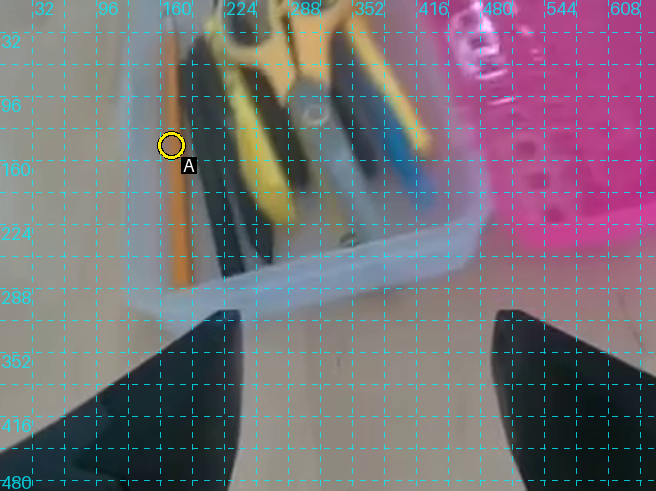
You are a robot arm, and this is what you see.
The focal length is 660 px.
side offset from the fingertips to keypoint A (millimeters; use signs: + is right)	-78
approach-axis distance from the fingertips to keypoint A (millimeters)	197
